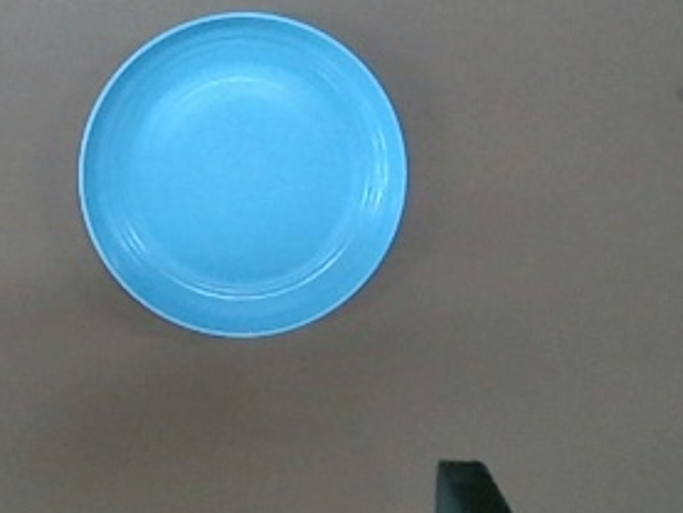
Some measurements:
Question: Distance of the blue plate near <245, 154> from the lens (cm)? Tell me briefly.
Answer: In this image, the depth of the blue plate near <245, 154> is roughly 59.2 centimetres.

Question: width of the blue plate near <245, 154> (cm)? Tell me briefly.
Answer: The physical width of the blue plate near <245, 154> comes out to 19.6 centimetres.

